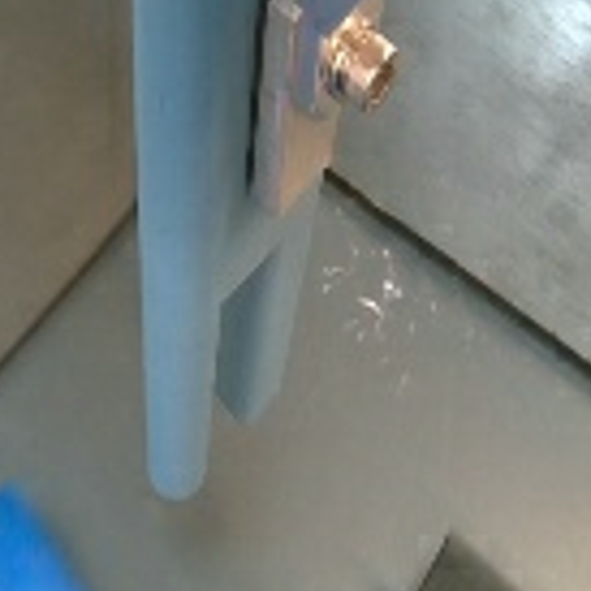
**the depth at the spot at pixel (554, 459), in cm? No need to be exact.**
about 36 cm

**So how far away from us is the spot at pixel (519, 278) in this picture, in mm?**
about 379 mm

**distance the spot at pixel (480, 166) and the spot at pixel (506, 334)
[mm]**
about 70 mm

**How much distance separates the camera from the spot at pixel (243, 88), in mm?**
about 142 mm

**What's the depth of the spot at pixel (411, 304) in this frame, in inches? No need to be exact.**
about 15 in

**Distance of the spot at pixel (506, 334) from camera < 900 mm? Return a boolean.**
true

